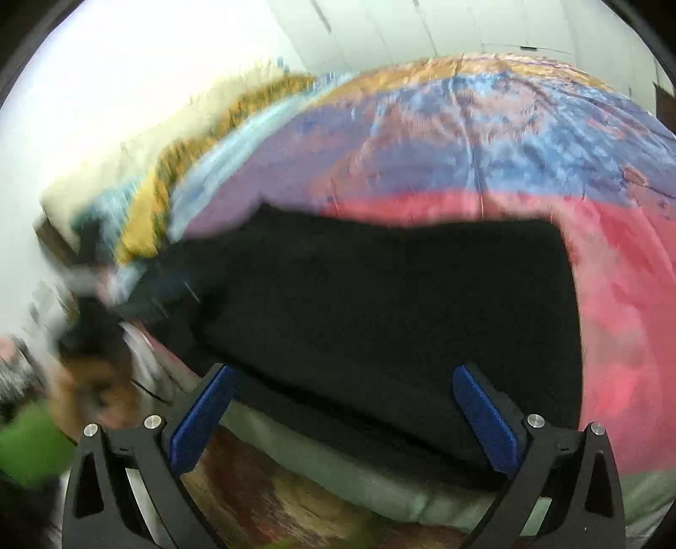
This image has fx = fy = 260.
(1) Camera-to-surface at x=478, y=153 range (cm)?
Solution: Around 28 centimeters
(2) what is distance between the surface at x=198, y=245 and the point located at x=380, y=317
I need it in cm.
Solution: Around 34 centimeters
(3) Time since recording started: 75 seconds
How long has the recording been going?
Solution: 75 seconds
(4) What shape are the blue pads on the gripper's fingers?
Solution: They look roughly rectangular.
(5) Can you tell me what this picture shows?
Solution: A gripper with two blue-padded fingers is in front of a dark piece of fabric lying at the edge of a bed with a colorful cover.
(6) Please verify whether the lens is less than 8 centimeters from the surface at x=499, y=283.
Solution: No
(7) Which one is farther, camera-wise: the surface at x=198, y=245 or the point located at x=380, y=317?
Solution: The surface at x=198, y=245
